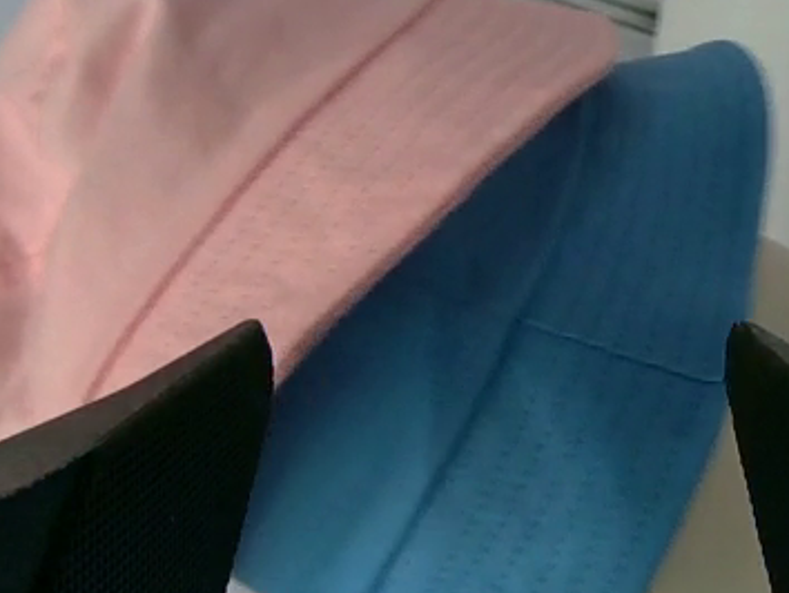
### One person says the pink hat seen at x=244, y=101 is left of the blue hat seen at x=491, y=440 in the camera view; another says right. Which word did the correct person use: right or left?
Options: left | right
left

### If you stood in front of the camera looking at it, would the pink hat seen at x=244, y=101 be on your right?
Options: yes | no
yes

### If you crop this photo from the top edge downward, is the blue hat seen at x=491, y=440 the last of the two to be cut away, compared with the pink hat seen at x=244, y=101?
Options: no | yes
yes

